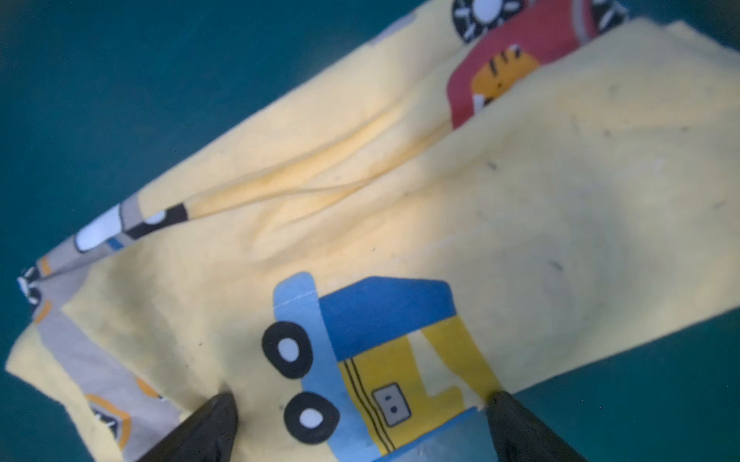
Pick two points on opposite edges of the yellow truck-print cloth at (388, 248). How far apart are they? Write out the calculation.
Real size ≈ 12.1 cm
Edge pixels: (315, 78), (460, 415)
Apparent size = √((460 - 315)² + (415 - 78)²) = 367 px
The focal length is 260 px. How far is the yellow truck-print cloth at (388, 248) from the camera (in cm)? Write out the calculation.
Depth = focal length × real size / apparent size = 260 × 12.1 / 367 = 8.6 cm
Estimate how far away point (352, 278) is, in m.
0.086
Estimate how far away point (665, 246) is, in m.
0.079
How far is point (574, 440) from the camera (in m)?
0.098
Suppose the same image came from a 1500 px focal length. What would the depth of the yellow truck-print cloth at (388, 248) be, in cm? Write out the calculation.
Depth = focal length × real size / apparent size = 1500 × 12.1 / 367 = 49.5 cm
